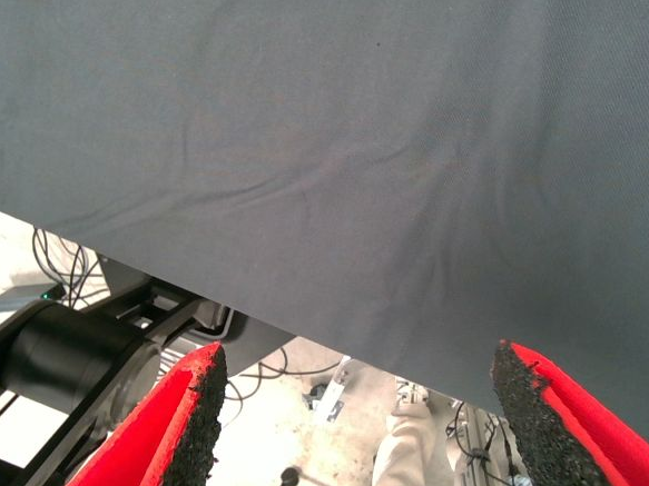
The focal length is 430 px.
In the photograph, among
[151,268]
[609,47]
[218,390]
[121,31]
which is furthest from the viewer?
[151,268]

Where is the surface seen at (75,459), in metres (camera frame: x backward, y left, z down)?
(-0.454, 0.272, 0.237)

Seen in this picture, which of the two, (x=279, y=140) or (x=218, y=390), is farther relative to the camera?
(x=279, y=140)

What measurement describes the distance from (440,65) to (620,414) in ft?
0.722

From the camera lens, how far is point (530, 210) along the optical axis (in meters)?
0.217

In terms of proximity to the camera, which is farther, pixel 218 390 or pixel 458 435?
pixel 458 435

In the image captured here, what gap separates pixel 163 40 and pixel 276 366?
1.349 metres

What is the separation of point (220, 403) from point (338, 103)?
168 millimetres

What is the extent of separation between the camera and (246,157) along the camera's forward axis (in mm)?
240

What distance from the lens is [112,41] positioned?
0.230 metres

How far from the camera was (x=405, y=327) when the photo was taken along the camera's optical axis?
254 mm

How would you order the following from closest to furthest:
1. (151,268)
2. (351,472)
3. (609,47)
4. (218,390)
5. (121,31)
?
(218,390) → (609,47) → (121,31) → (151,268) → (351,472)

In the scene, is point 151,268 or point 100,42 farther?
point 151,268

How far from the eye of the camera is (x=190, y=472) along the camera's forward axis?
0.073 metres

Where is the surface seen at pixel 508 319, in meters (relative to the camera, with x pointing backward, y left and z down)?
(-0.238, -0.103, 0.043)

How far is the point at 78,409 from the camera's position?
1.500 ft

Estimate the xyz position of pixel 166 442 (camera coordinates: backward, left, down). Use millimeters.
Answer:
(-68, 26, 32)

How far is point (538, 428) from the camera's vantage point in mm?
79

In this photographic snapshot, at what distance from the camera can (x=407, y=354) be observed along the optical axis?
0.854 feet

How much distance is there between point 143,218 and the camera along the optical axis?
10.45 inches

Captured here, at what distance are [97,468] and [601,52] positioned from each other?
23.2 centimetres

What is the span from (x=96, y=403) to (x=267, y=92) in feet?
1.382
